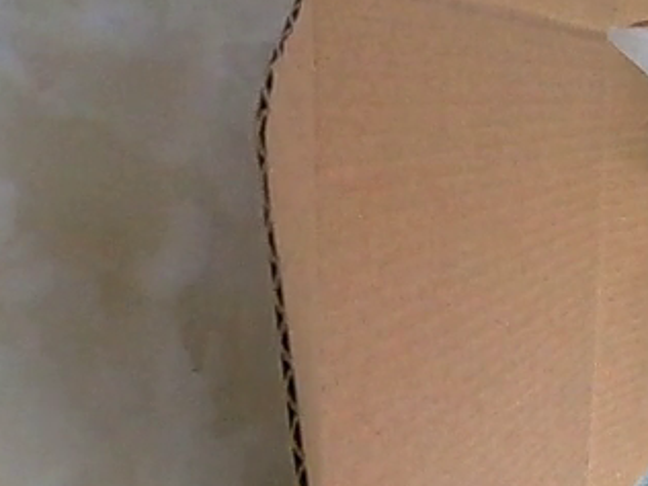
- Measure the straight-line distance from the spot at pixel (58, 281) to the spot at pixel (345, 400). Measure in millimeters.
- approx. 74 mm
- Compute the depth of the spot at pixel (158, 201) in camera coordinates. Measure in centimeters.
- approx. 19.3 cm
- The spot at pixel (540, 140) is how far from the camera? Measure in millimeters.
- approx. 195 mm
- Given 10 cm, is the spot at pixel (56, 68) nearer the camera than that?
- no
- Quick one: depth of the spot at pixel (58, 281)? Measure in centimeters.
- approx. 17.3 cm
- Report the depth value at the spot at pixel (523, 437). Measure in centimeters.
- approx. 19.9 cm
